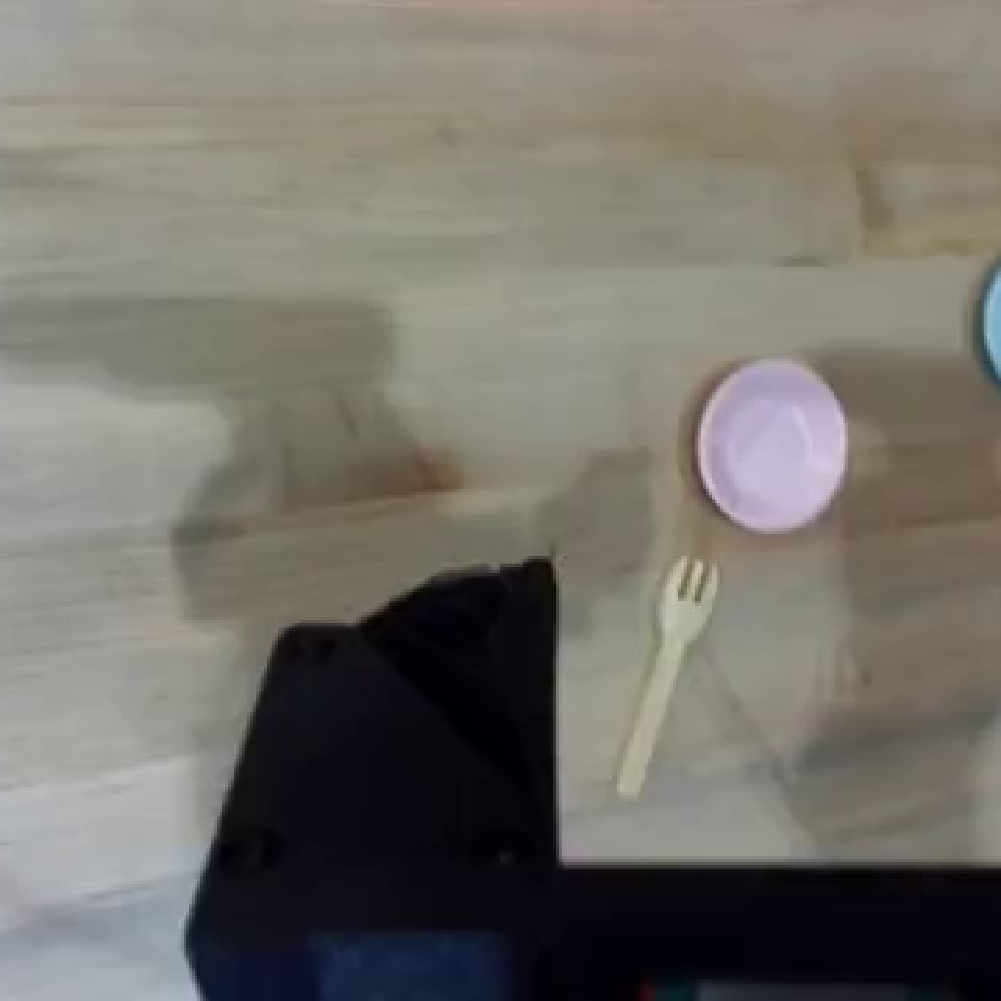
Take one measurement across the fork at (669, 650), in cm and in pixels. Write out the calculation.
True size ~ 11.4 cm
Edges: (621, 797), (700, 560)
Size in pixels = sqrt((700 - 621)**2 + (797 - 560)**2) = 250 px
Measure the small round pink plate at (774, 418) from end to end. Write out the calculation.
True size ~ 7.9 cm
Edges: (772, 360), (772, 532)
Size in pixels = 532 - 360 = 172 px
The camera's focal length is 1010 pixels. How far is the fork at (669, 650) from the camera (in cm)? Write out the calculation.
Distance from the camera = focal length * true size / size in pixels = 1010 * 11.4 / 250 = 46.1 cm
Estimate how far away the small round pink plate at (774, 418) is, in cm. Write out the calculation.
Distance from the camera = focal length * true size / size in pixels = 1010 * 7.9 / 172 = 46.4 cm
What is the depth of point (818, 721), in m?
0.497
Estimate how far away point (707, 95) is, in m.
0.454
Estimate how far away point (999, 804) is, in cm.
54.5
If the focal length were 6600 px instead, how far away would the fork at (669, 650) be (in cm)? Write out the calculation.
Distance from the camera = focal length * true size / size in pixels = 6600 * 11.4 / 250 = 301.0 cm
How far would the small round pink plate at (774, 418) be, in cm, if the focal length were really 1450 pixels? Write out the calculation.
Distance from the camera = focal length * true size / size in pixels = 1450 * 7.9 / 172 = 66.6 cm
